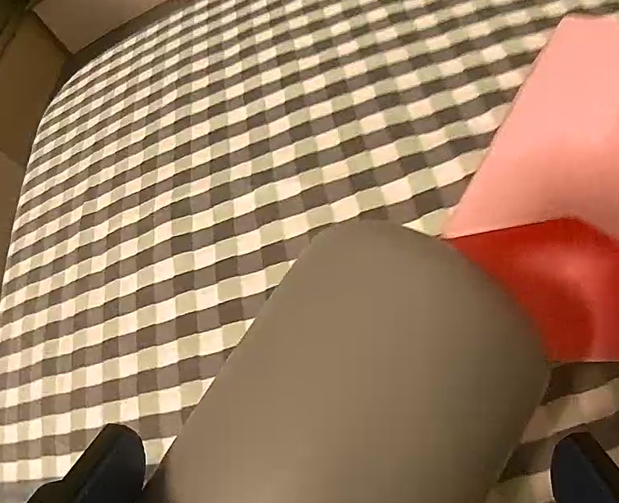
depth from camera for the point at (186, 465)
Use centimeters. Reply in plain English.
About 9.5 cm.
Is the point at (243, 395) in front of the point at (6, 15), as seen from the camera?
Yes
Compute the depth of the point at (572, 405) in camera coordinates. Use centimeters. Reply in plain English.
The point at (572, 405) sits about 12.6 cm away.
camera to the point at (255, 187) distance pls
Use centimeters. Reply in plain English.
About 21.1 cm from the camera.
